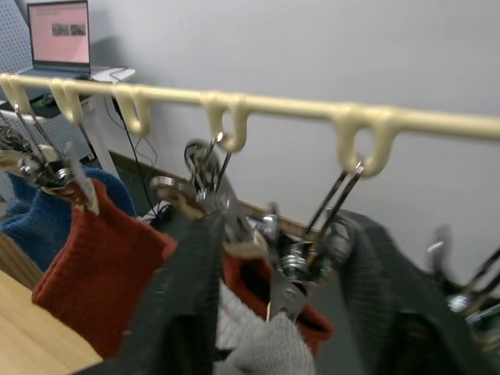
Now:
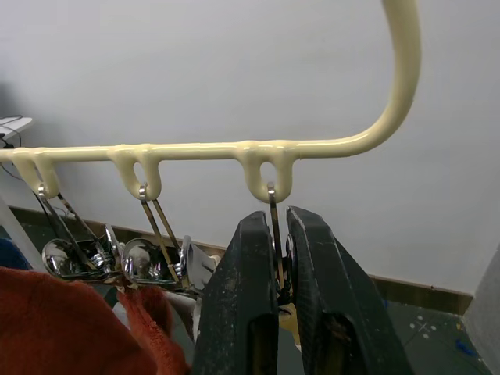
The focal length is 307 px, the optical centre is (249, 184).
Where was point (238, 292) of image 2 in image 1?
on the gripper
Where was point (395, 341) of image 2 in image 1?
on the gripper
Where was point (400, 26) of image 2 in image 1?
out of view
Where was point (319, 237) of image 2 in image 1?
on the gripper
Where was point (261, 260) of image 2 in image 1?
on the gripper
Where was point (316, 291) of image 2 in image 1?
on the gripper
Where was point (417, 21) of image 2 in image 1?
out of view
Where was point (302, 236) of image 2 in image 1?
on the gripper
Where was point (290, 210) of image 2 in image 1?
on the gripper
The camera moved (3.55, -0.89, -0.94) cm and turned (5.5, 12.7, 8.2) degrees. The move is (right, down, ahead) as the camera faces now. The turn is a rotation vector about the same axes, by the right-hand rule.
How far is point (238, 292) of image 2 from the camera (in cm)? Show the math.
Same point in image 1: it moves with the camera, so can't triangulate
Depth by eye: about 6.2 cm
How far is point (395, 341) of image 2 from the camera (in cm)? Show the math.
Same point in image 1: it moves with the camera, so can't triangulate
Depth by eye: about 5.7 cm
